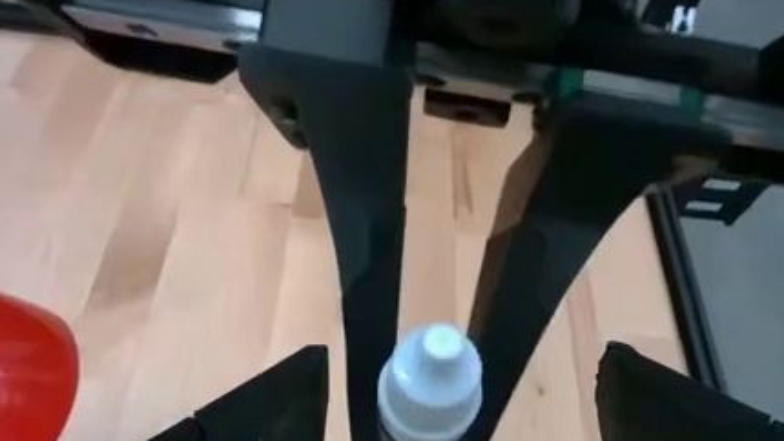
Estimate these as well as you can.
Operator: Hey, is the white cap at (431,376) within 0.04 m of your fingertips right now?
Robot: yes
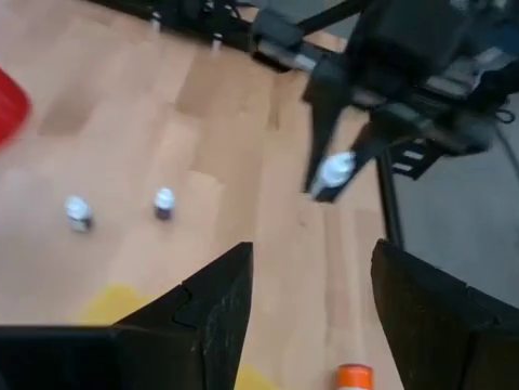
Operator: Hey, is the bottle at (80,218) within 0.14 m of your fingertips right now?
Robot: no
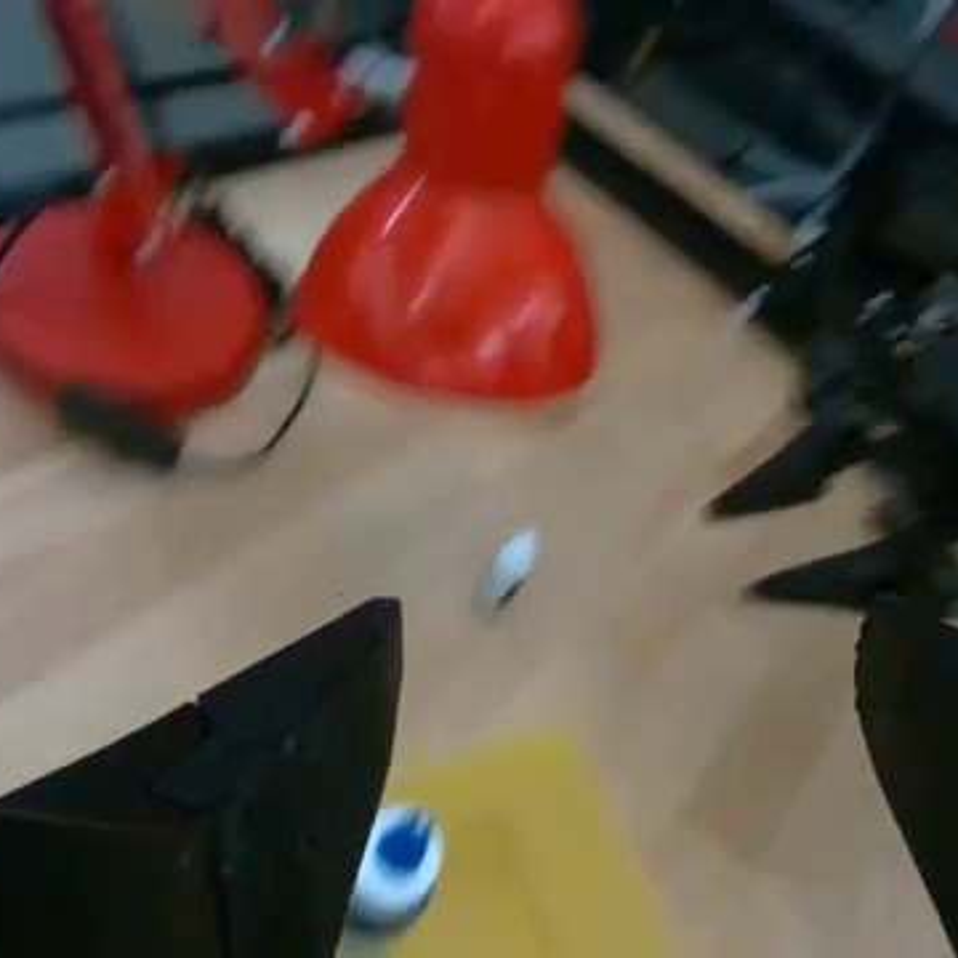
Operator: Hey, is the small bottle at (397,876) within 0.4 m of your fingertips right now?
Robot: yes
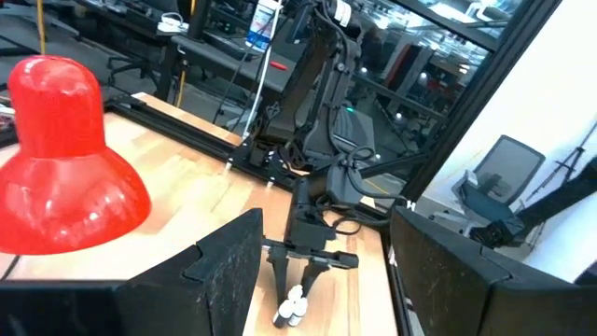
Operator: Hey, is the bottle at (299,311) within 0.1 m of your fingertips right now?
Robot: no
